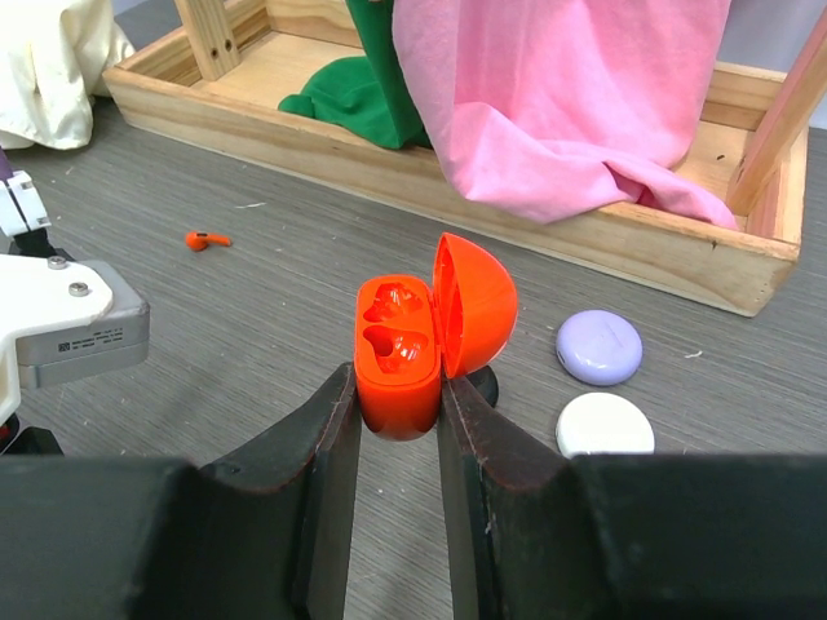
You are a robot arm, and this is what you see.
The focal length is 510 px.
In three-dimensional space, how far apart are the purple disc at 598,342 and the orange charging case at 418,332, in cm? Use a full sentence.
The actual distance between the purple disc at 598,342 and the orange charging case at 418,332 is close to 20 cm.
